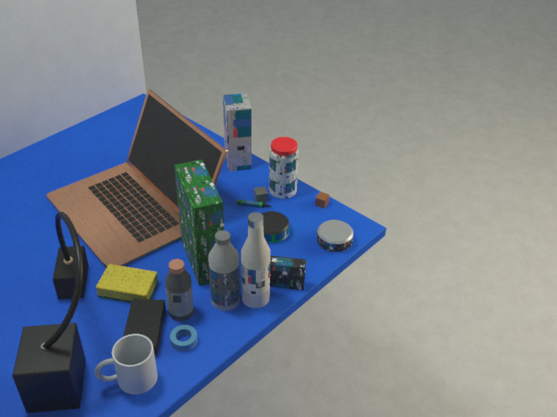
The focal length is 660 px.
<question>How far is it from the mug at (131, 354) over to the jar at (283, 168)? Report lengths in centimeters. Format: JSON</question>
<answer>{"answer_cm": 60}</answer>
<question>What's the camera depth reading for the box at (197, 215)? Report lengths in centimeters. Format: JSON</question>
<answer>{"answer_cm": 134}</answer>
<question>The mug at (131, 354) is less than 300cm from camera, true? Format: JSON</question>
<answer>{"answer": true}</answer>
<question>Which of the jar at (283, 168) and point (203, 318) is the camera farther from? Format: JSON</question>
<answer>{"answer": "jar at (283, 168)"}</answer>
